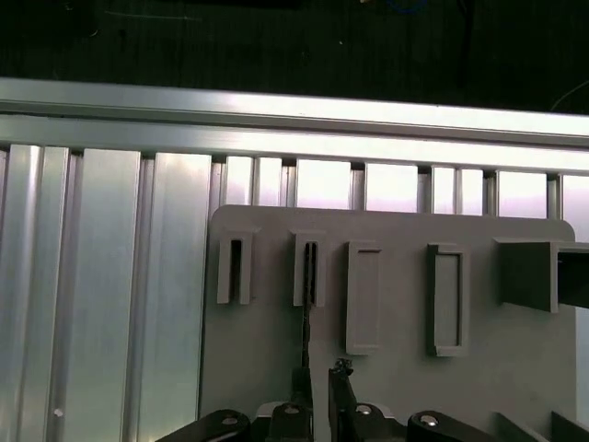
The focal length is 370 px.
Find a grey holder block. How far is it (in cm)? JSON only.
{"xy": [545, 275], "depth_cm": 16.9}
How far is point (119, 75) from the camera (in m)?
0.985
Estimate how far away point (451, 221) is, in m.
0.204
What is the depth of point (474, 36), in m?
1.071
